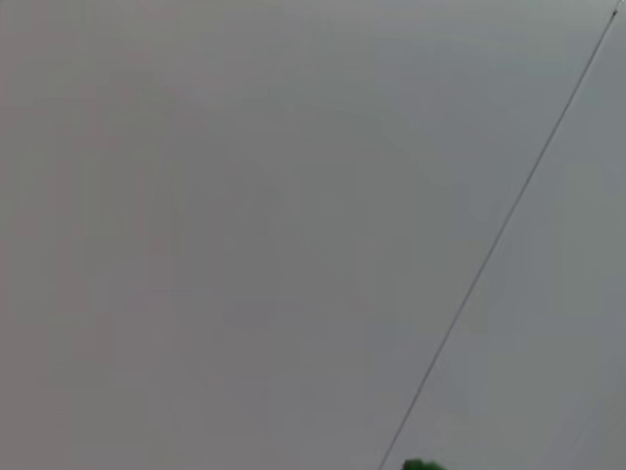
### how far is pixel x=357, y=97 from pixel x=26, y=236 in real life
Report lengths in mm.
roughly 202 mm

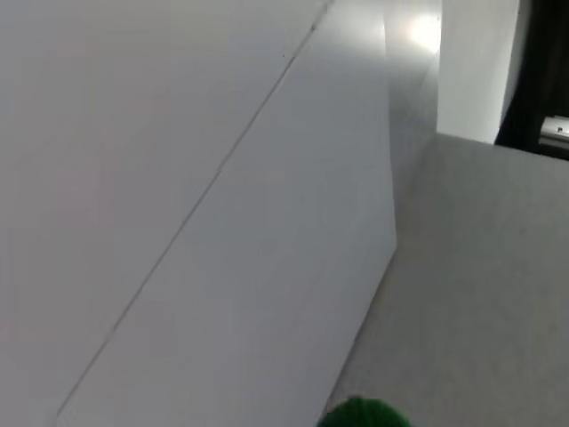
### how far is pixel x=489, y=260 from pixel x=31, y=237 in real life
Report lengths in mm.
roughly 1178 mm

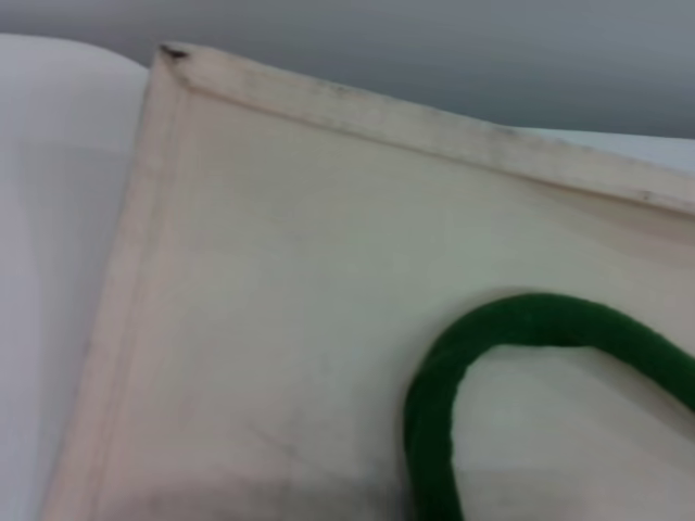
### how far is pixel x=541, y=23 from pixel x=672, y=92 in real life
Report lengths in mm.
roughly 106 mm

